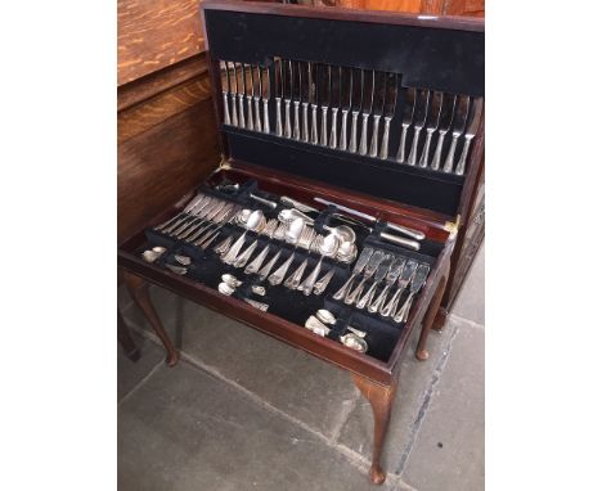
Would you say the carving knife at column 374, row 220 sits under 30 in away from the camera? no
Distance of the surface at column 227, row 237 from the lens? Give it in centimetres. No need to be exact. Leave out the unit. 137
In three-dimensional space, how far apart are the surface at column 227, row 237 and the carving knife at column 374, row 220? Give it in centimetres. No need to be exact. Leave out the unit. 38
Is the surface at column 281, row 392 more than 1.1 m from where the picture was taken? yes
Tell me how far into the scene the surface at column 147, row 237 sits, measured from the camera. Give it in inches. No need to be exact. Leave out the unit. 54
